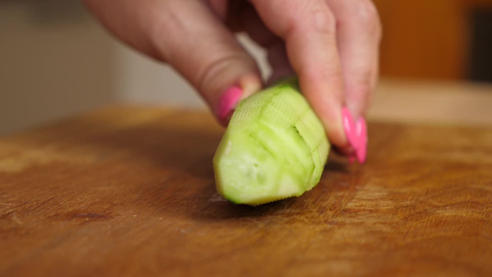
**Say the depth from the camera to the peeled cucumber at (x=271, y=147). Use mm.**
280 millimetres

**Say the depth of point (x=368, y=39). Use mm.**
372 millimetres

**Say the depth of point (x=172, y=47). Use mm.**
364 millimetres

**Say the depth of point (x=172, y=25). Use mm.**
363 millimetres

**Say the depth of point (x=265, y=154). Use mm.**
278 millimetres

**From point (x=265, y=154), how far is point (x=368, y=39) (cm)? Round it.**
12 centimetres

